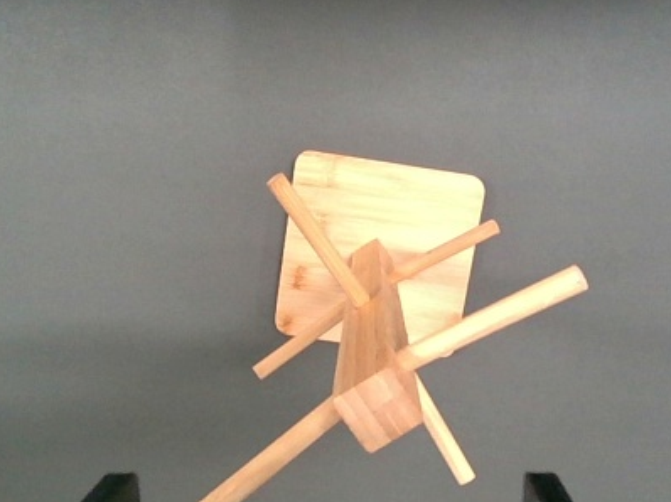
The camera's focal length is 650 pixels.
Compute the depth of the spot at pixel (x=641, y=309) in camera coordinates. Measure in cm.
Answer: 57.1
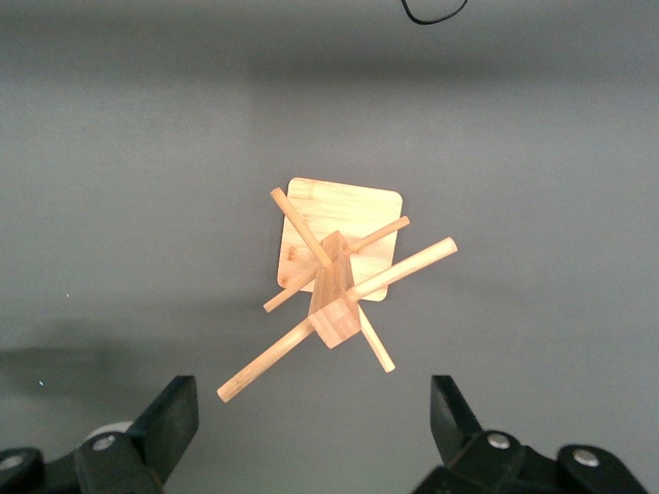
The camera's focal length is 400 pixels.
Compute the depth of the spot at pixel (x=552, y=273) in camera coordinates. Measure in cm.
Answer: 59.2
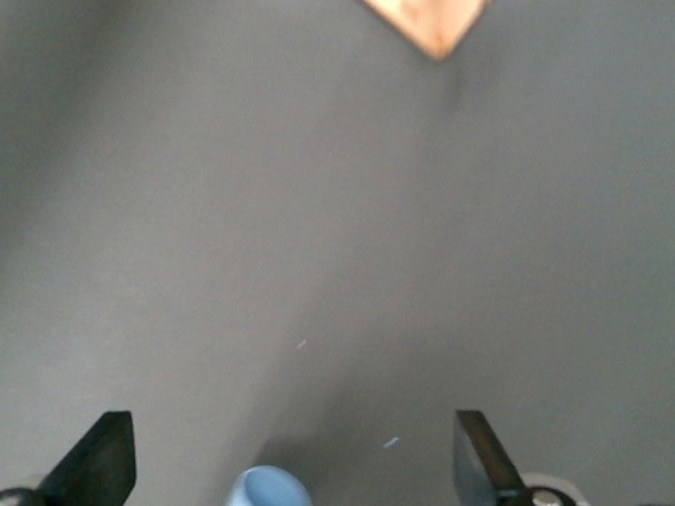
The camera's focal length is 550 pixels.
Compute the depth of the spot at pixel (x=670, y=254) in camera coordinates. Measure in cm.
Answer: 58.6
